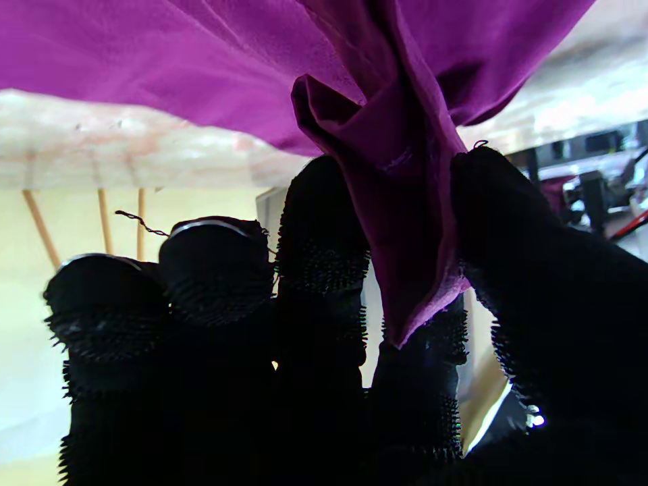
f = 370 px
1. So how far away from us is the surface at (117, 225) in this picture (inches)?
23.4in
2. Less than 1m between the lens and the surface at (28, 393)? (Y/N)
Y
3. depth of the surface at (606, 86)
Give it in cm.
41.1cm
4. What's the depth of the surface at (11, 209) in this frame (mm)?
490mm
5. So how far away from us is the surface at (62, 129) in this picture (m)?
0.298m
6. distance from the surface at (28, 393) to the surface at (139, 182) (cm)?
32.3cm
